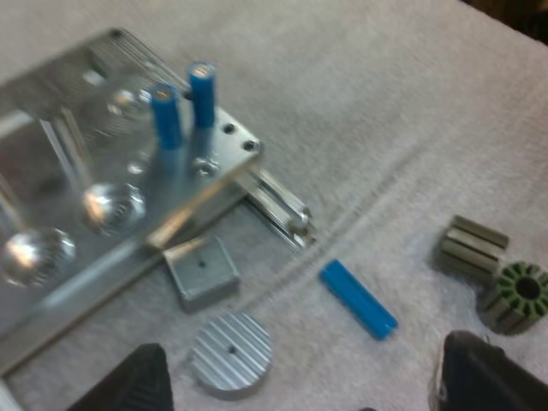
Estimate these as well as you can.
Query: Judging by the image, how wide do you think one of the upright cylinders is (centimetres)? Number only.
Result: 1.6
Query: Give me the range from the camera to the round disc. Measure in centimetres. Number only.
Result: 32.4
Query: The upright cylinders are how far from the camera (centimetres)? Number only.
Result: 34.5
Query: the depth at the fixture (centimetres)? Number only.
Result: 34.7
